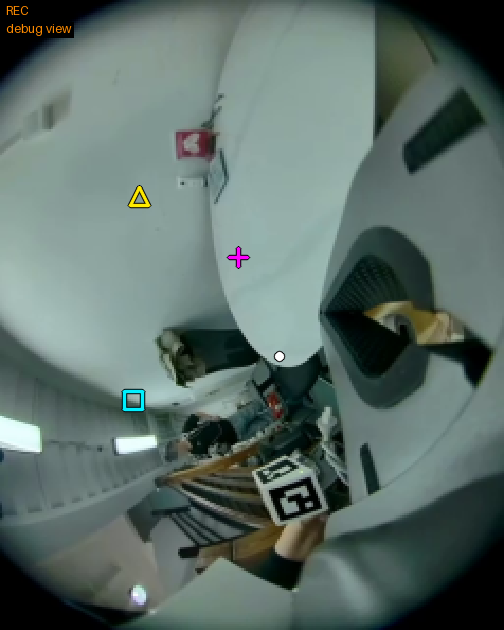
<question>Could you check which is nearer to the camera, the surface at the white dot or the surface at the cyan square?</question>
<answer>Comparing the surface at the white dot and the surface at the cyan square, the smaller distance from the camera belongs to the surface at the white dot.</answer>
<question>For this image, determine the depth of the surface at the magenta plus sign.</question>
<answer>The surface at the magenta plus sign appears at a camera distance of 0.397 m.</answer>
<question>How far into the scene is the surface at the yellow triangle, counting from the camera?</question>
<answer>Relative to the camera, the surface at the yellow triangle sits at a depth of 0.361 m.</answer>
